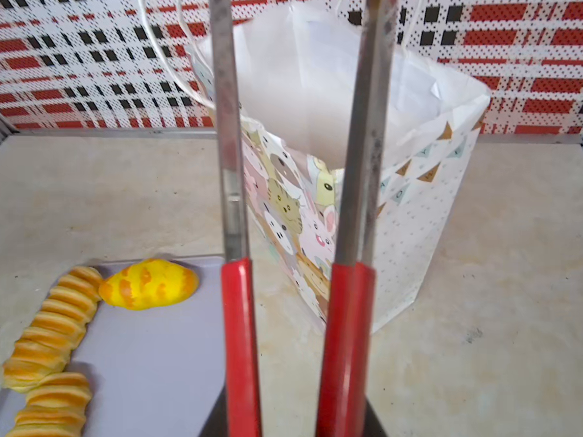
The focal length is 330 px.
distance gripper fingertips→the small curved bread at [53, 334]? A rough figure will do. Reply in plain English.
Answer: The separation between the fingertips and the small curved bread at [53, 334] measures 417 millimetres.
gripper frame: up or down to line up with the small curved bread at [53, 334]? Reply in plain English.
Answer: In the gripper's own frame, pointing straight at the small curved bread at [53, 334] requires the gripper to move down.
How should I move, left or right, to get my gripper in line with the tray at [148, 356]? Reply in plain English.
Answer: Relative to my fingers, the tray is on my left.
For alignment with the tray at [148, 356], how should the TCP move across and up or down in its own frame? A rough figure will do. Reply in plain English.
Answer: In the gripper frame, pointing the fingers straight at the tray at [148, 356] calls for a shift of 168 millimetres to the left and 247 millimetres down.
